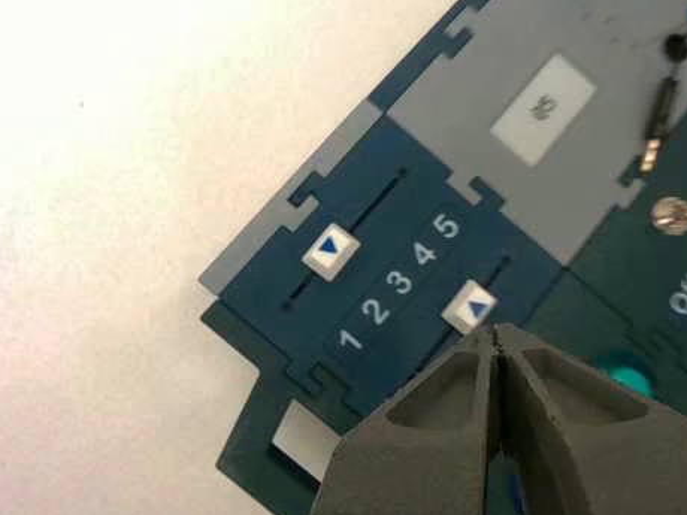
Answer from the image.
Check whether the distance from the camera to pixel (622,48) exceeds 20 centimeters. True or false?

true

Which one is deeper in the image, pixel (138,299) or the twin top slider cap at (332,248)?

pixel (138,299)

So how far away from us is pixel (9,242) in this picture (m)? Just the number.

0.350

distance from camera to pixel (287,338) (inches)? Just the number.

10.2

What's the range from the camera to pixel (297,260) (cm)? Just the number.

26.1

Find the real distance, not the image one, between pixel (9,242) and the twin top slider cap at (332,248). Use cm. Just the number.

18.9

